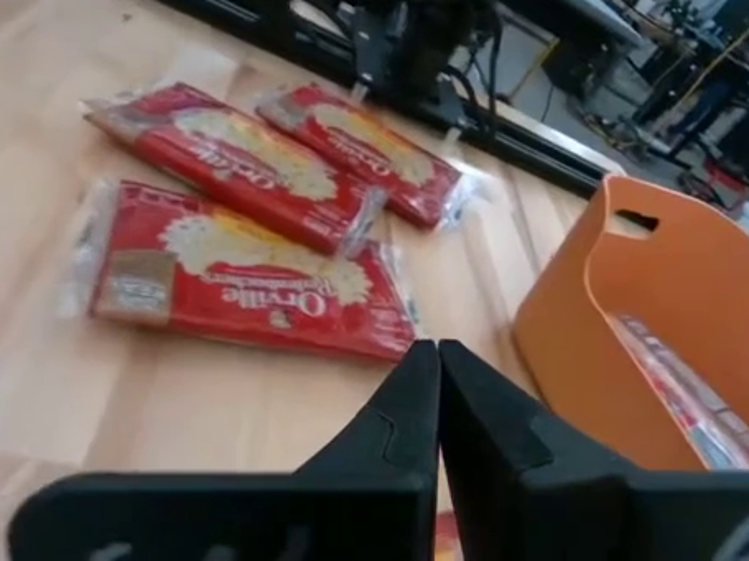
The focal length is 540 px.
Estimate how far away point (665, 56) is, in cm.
389.2
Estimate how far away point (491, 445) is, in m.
0.07
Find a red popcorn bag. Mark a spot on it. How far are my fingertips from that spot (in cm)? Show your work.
Where the fingertips would meet: pixel (444, 359), depth ≈ 10.9 cm
Red popcorn bag: pixel (185, 132), depth ≈ 30.8 cm
Forward = object depth − fingertip depth = 30.8 − 10.9 = 19.9 cm
Right of the fingertips ≈ -13.1 cm
Down from the fingertips ≈ -9.7 cm
Straight-line distance = √(forward² + right² + down²) = √(19.9² + (-13.1)² + (-9.7)²) = 25.7 cm
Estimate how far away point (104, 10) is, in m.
0.40
